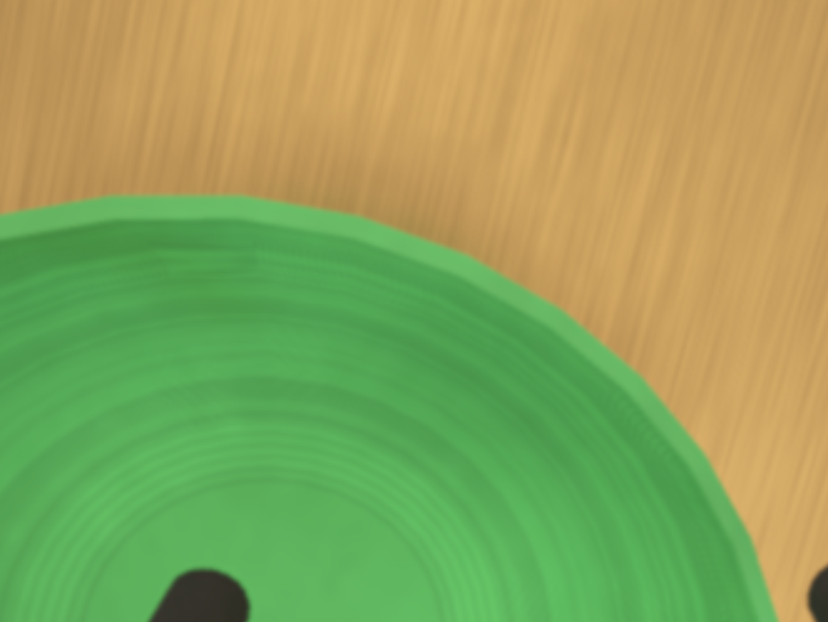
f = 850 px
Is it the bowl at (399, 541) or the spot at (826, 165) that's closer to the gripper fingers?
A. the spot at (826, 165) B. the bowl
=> B
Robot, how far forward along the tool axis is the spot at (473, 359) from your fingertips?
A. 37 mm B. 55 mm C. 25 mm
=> A
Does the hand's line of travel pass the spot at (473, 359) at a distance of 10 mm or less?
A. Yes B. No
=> B
